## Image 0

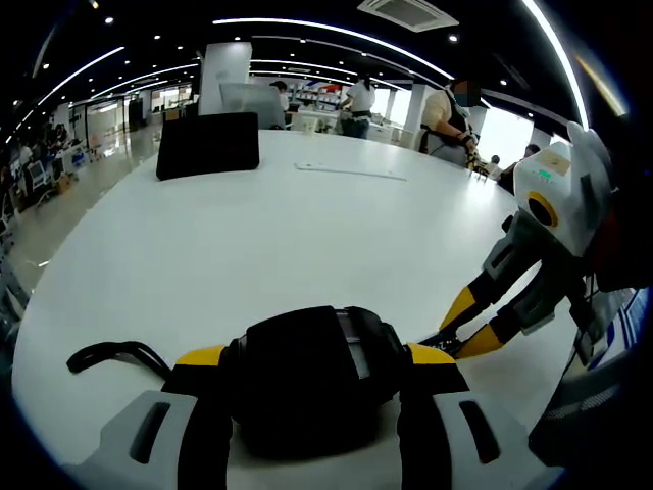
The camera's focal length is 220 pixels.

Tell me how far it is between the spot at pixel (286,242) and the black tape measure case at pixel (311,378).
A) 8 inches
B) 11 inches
A
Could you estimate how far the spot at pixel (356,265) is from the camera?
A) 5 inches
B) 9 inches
B
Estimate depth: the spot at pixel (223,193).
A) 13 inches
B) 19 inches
A
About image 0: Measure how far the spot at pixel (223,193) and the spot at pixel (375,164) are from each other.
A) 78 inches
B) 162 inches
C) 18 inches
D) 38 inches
C
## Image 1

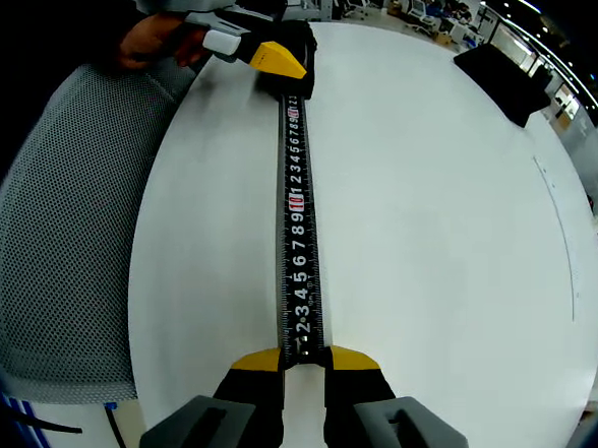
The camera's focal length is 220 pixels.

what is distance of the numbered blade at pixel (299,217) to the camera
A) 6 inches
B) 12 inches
A
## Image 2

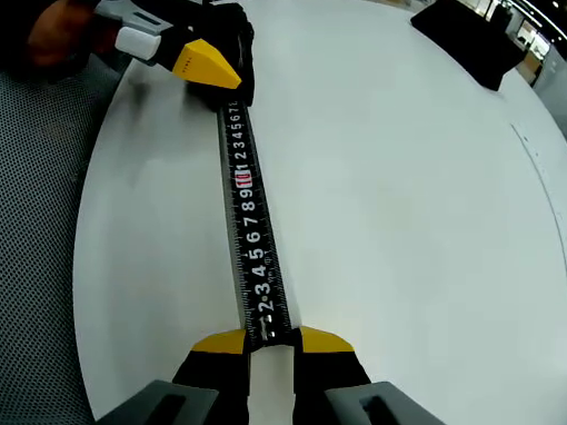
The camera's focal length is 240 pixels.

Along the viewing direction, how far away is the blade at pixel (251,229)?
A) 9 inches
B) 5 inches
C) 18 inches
B
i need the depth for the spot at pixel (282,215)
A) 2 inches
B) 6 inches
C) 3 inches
B
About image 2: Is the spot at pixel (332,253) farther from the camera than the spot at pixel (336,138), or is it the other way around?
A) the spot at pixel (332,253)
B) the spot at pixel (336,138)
B
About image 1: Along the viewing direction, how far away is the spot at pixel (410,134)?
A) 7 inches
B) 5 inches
A
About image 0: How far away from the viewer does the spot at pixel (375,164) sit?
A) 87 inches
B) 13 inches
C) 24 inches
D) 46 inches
C
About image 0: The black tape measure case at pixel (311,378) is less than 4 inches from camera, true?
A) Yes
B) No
A
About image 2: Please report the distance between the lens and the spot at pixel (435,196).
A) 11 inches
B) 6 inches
B
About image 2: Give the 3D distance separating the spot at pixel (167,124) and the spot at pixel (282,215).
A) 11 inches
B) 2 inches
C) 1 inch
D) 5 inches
D
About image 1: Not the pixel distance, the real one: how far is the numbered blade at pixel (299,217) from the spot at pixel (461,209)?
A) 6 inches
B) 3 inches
A
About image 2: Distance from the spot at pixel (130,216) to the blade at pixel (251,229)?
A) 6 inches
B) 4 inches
B
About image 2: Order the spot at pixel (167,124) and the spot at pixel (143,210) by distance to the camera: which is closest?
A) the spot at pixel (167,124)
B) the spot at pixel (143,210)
B
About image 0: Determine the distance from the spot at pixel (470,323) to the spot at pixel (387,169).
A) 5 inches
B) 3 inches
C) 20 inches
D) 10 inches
C
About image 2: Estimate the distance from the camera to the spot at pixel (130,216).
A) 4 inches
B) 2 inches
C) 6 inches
C
